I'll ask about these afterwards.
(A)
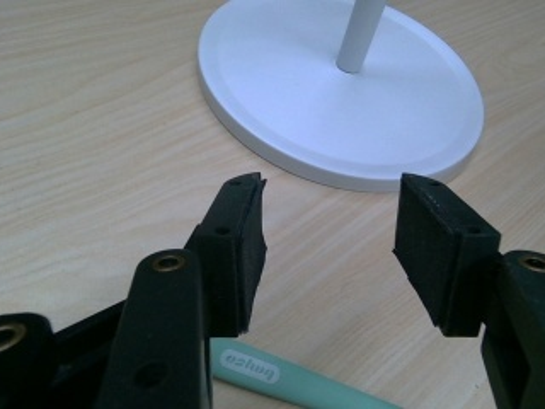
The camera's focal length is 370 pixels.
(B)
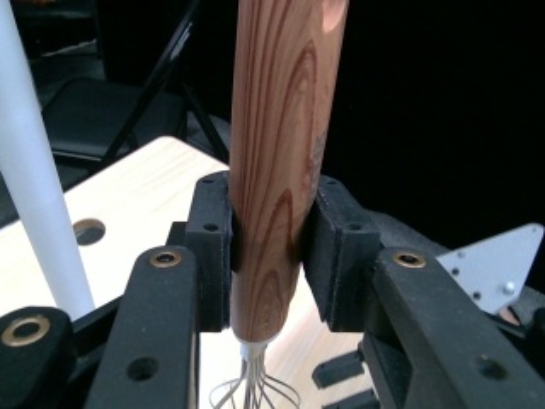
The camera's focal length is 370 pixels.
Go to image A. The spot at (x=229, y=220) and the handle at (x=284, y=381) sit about 92 mm from each other.
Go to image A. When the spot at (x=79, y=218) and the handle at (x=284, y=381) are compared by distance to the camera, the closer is the handle at (x=284, y=381).
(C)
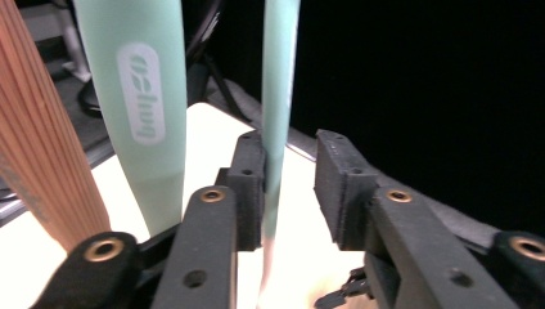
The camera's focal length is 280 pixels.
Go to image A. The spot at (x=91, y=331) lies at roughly 72 mm from the camera.
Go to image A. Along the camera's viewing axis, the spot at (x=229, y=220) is 86 mm out.
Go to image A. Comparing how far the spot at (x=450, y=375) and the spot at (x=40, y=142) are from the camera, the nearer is the spot at (x=450, y=375).
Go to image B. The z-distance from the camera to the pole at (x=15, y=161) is 122 mm.
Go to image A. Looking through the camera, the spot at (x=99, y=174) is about 198 mm away.
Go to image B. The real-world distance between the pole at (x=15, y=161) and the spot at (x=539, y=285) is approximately 1612 mm.
